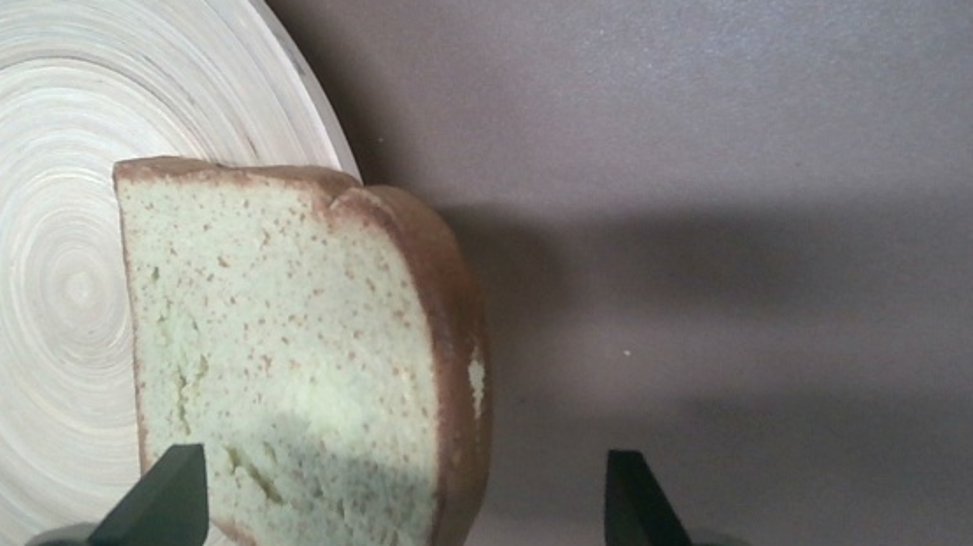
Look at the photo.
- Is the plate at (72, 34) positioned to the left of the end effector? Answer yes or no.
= Yes
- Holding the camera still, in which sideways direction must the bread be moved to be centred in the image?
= right
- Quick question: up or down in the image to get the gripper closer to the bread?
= up
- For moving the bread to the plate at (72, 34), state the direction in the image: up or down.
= up
